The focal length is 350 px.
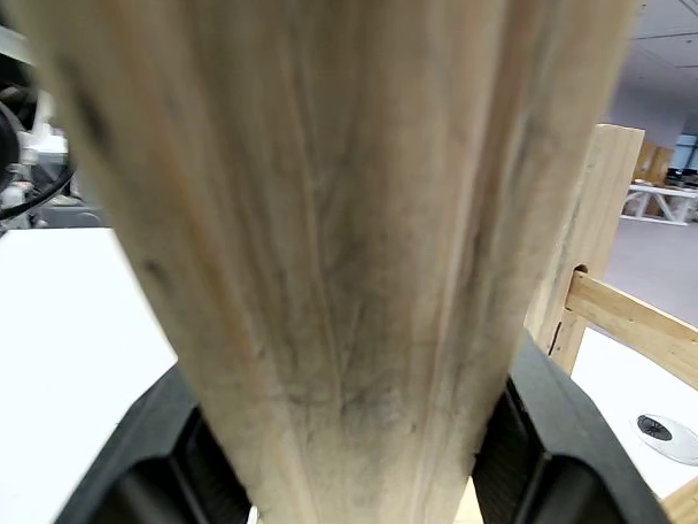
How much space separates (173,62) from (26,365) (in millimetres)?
411

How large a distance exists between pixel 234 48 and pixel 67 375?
0.387m

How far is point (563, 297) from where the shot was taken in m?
0.246

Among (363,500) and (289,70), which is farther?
(363,500)

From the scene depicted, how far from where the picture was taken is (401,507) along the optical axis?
0.072 metres

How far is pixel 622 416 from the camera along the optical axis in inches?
12.26

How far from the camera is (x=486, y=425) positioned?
0.194 feet

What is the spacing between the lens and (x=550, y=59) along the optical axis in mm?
42

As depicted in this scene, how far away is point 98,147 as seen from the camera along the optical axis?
0.045 meters

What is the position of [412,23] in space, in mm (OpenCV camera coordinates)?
(7, -27, 41)

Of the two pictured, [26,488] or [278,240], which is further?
[26,488]

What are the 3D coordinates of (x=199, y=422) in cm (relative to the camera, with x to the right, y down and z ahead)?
(-2.6, 2.8, 6.0)

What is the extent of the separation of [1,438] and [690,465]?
533mm

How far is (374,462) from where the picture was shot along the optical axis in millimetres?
64

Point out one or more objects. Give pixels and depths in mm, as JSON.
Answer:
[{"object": "round grommet", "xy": [664, 434], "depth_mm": 292}]

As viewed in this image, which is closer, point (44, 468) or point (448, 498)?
point (448, 498)

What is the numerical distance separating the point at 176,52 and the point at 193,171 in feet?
0.043

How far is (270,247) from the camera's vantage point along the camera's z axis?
5.3cm
